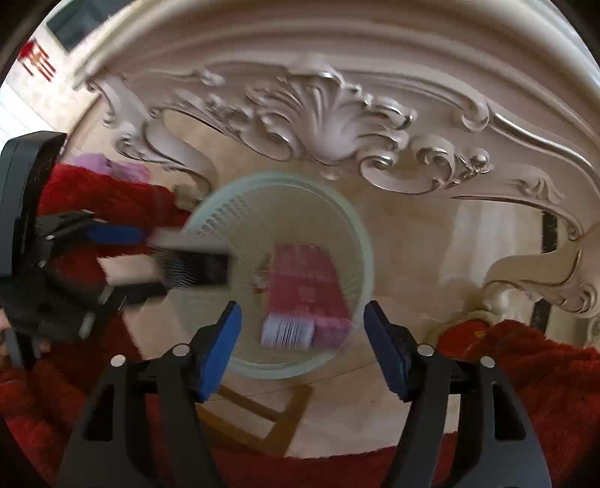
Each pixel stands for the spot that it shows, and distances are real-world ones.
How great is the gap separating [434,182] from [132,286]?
1.010 feet

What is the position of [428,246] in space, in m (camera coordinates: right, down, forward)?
(0.299, 0.006, 0.491)

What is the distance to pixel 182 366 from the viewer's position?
0.061m

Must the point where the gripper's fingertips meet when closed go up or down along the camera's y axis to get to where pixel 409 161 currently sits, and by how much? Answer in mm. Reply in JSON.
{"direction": "up", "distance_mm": 125}

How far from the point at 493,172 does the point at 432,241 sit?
0.349 meters

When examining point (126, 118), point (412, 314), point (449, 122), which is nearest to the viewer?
point (449, 122)

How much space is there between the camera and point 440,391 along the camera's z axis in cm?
4.8

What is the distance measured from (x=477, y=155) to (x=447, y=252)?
38.0 centimetres

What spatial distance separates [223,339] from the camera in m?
0.086

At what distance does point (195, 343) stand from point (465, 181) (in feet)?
0.916

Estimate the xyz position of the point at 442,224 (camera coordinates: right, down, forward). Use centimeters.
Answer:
(34.6, -4.9, 49.8)

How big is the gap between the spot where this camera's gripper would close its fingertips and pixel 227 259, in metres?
0.089

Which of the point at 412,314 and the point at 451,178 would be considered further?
the point at 412,314

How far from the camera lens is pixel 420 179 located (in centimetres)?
23.7

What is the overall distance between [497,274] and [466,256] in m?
0.105

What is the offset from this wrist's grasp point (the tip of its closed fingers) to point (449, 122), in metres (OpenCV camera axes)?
(0.120, -0.137, 0.013)

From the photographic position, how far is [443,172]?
0.209 meters

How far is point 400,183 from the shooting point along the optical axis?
0.253 meters

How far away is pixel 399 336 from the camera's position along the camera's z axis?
7.8cm

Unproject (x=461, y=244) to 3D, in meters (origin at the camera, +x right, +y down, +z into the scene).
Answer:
(0.399, 0.000, 0.480)

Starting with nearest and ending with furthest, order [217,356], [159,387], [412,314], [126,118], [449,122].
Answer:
[159,387] → [217,356] → [449,122] → [126,118] → [412,314]

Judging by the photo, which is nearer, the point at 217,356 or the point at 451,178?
the point at 217,356

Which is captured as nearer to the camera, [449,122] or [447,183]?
[449,122]

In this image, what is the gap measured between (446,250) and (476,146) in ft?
1.286

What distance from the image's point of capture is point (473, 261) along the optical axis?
0.464 m

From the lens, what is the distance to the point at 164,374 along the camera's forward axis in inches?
2.17

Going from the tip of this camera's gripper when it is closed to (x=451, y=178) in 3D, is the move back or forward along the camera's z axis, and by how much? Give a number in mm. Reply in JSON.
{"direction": "forward", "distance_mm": 82}
